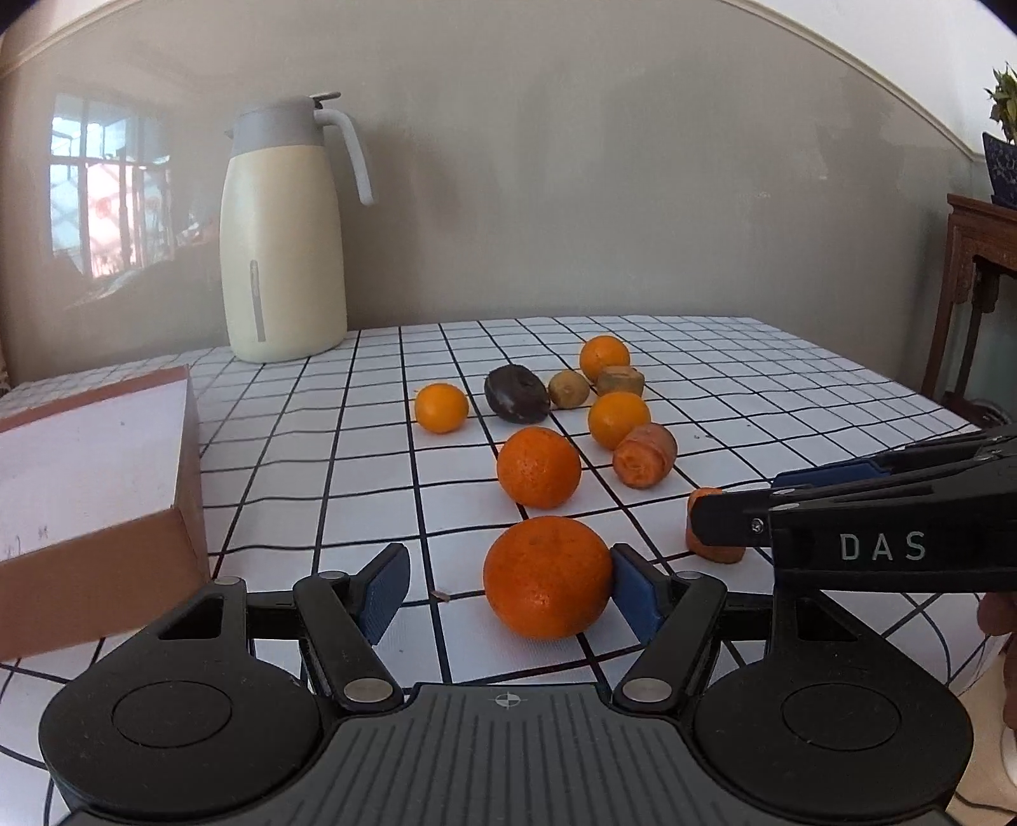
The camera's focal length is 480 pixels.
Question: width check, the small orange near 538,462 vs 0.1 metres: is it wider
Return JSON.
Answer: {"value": false}

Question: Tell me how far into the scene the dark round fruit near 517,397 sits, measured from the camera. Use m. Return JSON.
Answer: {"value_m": 0.296}

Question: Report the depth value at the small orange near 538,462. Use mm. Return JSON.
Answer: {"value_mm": 211}

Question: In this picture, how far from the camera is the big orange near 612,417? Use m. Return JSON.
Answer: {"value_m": 0.264}

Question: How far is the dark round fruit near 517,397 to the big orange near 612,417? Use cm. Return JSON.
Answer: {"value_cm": 6.3}

